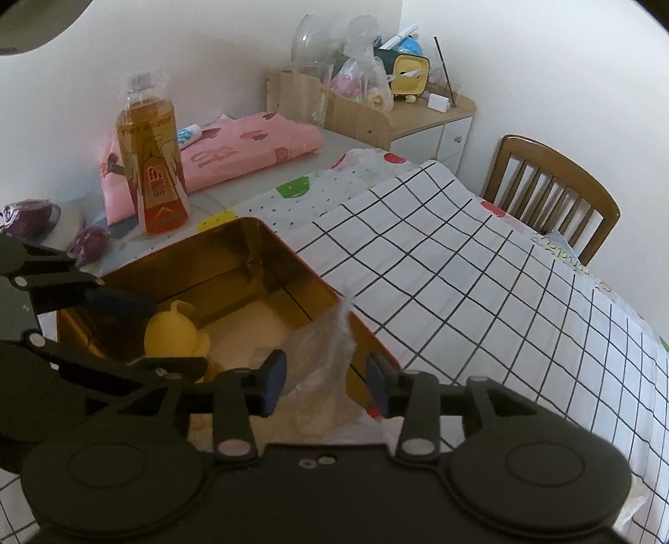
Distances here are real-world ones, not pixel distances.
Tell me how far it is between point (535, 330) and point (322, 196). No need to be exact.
roughly 31 cm
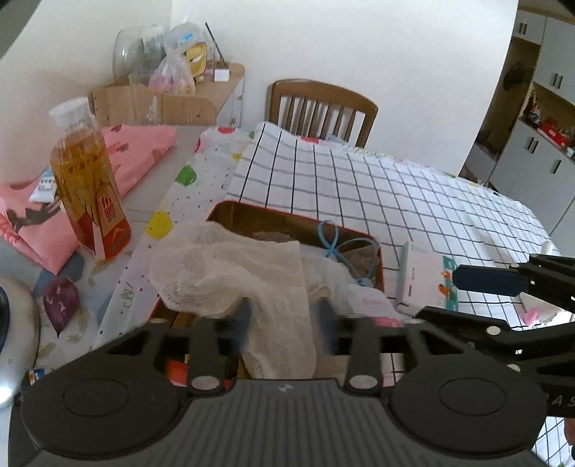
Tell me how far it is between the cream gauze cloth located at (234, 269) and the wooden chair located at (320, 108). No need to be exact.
roughly 112 cm
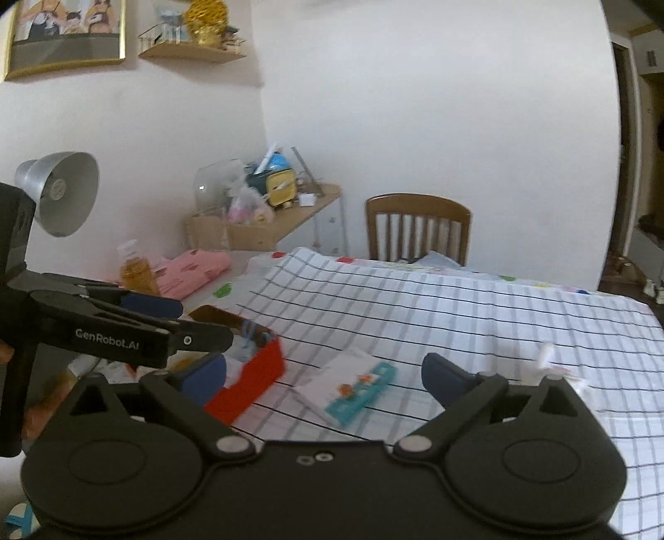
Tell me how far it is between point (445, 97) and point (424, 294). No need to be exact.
roughly 92 cm
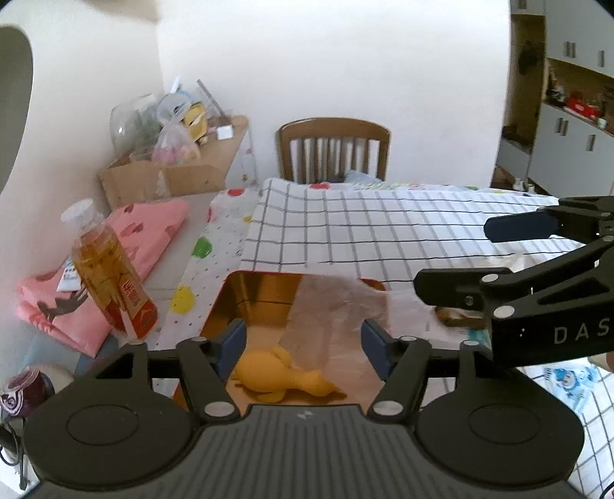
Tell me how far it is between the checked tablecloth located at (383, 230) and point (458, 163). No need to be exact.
roughly 114 cm
